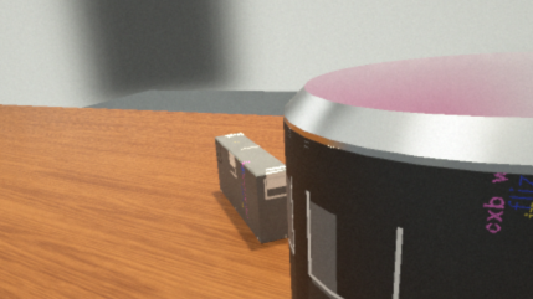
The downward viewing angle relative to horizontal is 17°.
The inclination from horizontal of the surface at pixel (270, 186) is 90°.
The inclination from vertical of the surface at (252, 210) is 0°.
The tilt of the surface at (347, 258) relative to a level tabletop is 90°.
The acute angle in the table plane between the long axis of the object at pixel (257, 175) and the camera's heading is 19°.
